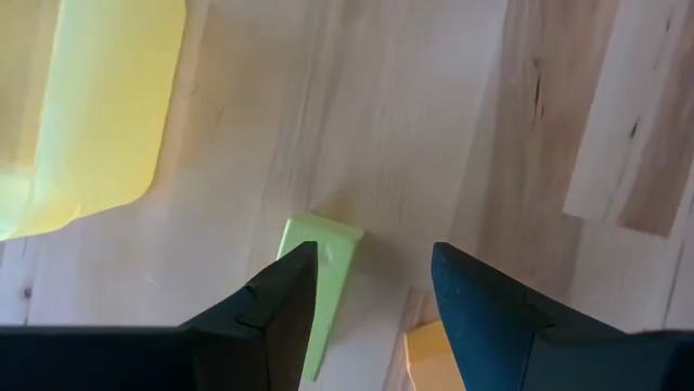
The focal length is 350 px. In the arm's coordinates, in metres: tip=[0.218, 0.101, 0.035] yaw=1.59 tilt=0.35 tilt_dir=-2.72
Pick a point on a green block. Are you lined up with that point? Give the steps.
Green block: pixel (309, 228)
Going straight down, the gripper lands at: (387, 239)
Gap right in the image ≈ -0.030 m
Gap up in the image ≈ 0.006 m
Image right, in the arm's axes = (cos(yaw), sin(yaw)) = (cos(1.59), sin(1.59)) = (-0.019, 1.000)
Image up, in the arm's axes = (-sin(yaw), cos(yaw)) = (-1.000, -0.019)
Move = gap right · image right + gap up · image up = -0.030 · (-0.019, 1.000) + 0.006 · (-1.000, -0.019) = (-0.005, -0.030) m
Goal = tip + move = (0.218, 0.101) + (-0.005, -0.030) = (0.213, 0.071) m
Distance to move = √((-0.005)² + (-0.030)²) = 0.030 m
Lined up (within 0.02 m)? 0.030 ≥ 0.02, so no
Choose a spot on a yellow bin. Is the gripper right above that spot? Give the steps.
Yellow bin: pixel (90, 49)
Going straight down, the gripper lands at: (387, 239)
Gap right in the image ≈ -0.096 m
Gap up in the image ≈ 0.068 m
Image right, in the arm's axes = (cos(yaw), sin(yaw)) = (cos(1.59), sin(1.59)) = (-0.019, 1.000)
Image up, in the arm's axes = (-sin(yaw), cos(yaw)) = (-1.000, -0.019)
Move = gap right · image right + gap up · image up = -0.096 · (-0.019, 1.000) + 0.068 · (-1.000, -0.019) = (-0.066, -0.097) m
Goal = tip + move = (0.218, 0.101) + (-0.066, -0.097) = (0.152, 0.004) m
Distance to move = √((-0.066)² + (-0.097)²) = 0.117 m
Lined up (within 0.02 m)? 0.117 ≥ 0.02, so no
